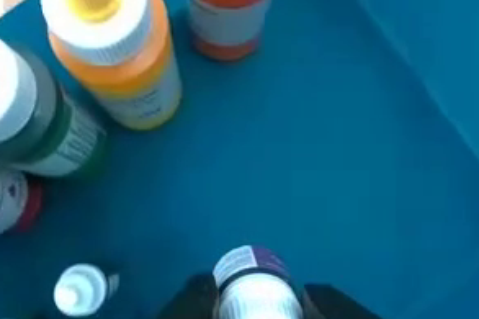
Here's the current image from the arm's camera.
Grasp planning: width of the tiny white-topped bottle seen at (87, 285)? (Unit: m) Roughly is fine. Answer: My estimate is 0.02 metres.
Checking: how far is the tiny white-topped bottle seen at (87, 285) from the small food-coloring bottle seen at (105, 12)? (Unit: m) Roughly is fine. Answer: That's roughly 0.10 metres.
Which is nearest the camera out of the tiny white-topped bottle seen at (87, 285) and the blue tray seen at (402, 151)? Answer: The closer one is the tiny white-topped bottle.
